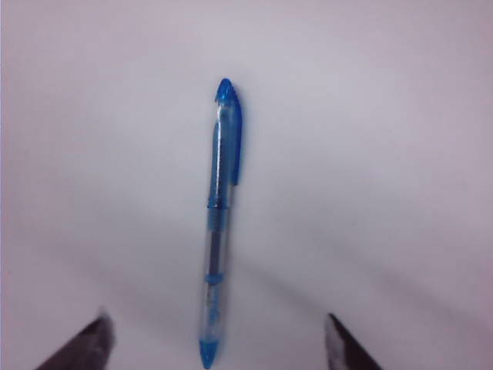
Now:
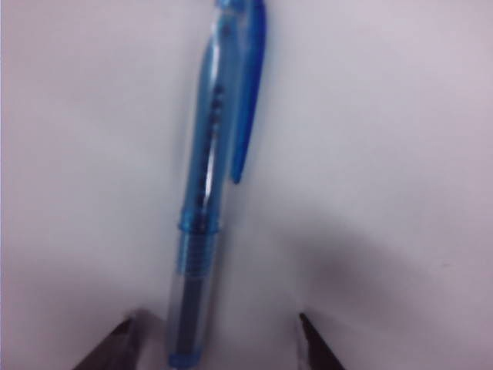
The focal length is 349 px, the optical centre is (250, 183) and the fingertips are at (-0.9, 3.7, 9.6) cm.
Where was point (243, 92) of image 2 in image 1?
[235, 142]
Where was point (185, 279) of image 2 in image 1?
[211, 233]
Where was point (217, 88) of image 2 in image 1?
[221, 140]
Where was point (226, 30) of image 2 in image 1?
[223, 115]
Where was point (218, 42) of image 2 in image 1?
[220, 120]
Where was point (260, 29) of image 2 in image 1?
[239, 114]
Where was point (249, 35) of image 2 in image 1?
[234, 116]
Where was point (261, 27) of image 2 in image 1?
[239, 113]
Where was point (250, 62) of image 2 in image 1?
[235, 128]
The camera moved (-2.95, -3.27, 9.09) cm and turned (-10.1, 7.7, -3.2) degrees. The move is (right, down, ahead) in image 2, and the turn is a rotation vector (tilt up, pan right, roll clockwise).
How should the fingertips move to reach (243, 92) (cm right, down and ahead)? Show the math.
In image 1: (235, 142)
Lens distortion: small
With the camera's turn undone = (235, 142) rotated by (10.1, -7.7, 3.2) degrees = (190, 74)
Disparity in x = 190 − 243 = -53 px
Pixels from centre = 190 − 250 = -60 px
Depth = (focal length × move right − pixels from centre × move ahead) ÷ disparity = (349 × (-2.95) − (-60) × 9.09) ÷ (-53) = (-1029.55 − (-545.4)) ÷ (-53) = -484.15 ÷ (-53) = 9.1 cm
Right of the camera = (x − centre x) × depth ÷ focal length = (243 − 250) × 9.1 ÷ 349 = -0.2 cm
Down from the camera = (y − centre y) × depth ÷ focal length = (92 − 183) × 9.1 ÷ 349 = -2.4 cm
Offset = (right, down, depth) − fingertips = (-0.2, -2.4, 9.1) − (-0.9, 3.7, 9.6) = (0.7, -6.1, -0.5) cm
Is that point where the fingertips would close? no
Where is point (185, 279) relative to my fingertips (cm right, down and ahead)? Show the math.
In image 1: (211, 233)
Lens distortion: small
With the camera's turn undone = (211, 233) rotated by (10.1, -7.7, 3.2) degrees = (162, 168)
Disparity in y = 168 − 279 = -111 px
Pixels from centre = 168 − 183 = -15 px
Depth = (focal length × move down − pixels from centre × move ahead) ÷ disparity = (349 × (-3.27) − (-15) × 9.09) ÷ (-111) = (-1141.23 − (-136.35)) ÷ (-111) = -1004.88 ÷ (-111) = 9.1 cm
Right of the camera = (x − centre x) × depth ÷ focal length = (185 − 250) × 9.1 ÷ 349 = -1.7 cm
Down from the camera = (y − centre y) × depth ÷ focal length = (279 − 183) × 9.1 ÷ 349 = 2.5 cm
Offset = (right, down, depth) − fingertips = (-1.7, 2.5, 9.1) − (-0.9, 3.7, 9.6) = (-0.8, -1.2, -0.5) cm
Is that point where the fingertips would close? maybe
